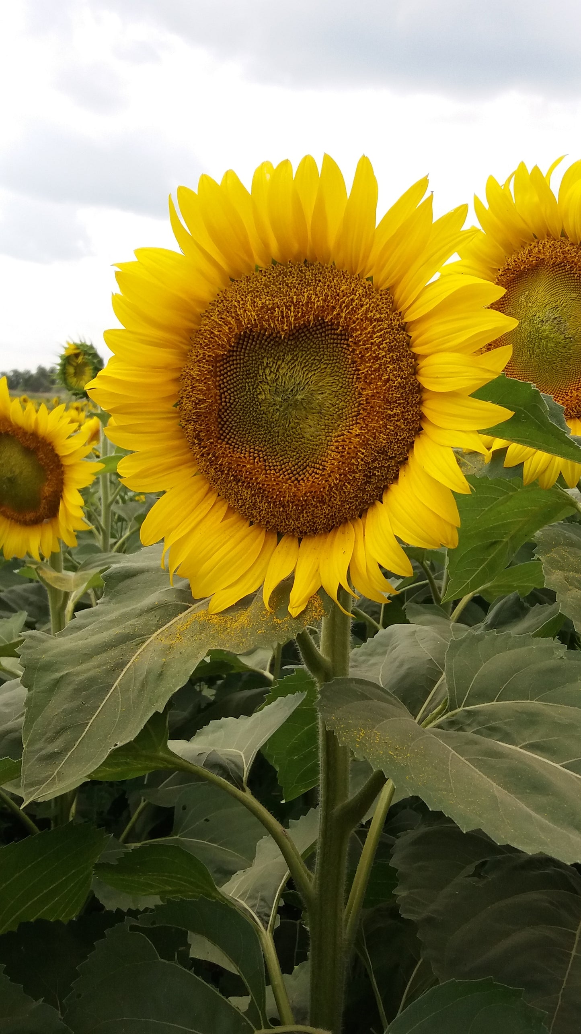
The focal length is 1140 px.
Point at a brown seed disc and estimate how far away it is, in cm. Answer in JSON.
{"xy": [300, 397], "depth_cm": 68.3}
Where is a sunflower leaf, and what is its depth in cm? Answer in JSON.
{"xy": [126, 666], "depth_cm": 61.4}
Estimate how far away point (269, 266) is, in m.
0.677
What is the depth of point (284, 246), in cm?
66.2
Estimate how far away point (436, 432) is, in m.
0.630
